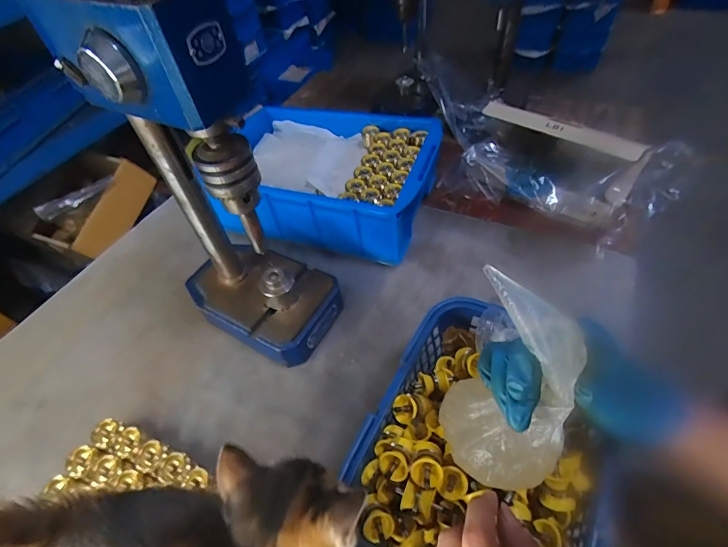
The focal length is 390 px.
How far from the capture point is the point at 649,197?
576 millimetres

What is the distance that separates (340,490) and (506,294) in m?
0.16

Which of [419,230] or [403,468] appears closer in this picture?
[403,468]

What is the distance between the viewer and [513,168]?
1.975 ft

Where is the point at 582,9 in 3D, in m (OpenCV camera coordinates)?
(0.953, -1.152, 1.686)

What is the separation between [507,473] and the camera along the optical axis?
0.880ft

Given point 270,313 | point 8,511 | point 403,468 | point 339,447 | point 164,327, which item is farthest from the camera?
point 164,327

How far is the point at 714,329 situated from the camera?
108.0 centimetres

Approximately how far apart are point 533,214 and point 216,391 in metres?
0.52

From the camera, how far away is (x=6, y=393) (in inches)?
19.31

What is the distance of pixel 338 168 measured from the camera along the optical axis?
622 mm

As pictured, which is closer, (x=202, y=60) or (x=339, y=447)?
(x=202, y=60)

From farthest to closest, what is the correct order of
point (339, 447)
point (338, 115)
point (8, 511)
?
1. point (338, 115)
2. point (339, 447)
3. point (8, 511)

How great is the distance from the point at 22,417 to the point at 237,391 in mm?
264

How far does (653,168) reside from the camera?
573mm

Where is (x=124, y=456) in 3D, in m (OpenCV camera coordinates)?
(-0.254, 0.193, 0.409)

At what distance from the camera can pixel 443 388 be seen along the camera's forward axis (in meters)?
0.37

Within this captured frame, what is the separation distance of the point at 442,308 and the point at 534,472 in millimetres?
164

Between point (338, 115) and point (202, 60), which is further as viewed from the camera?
point (338, 115)

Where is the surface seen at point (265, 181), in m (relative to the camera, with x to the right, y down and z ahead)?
(-0.163, -0.152, 0.640)

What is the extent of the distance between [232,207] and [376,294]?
245mm

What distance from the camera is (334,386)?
46.2cm

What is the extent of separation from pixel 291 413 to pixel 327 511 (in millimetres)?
231
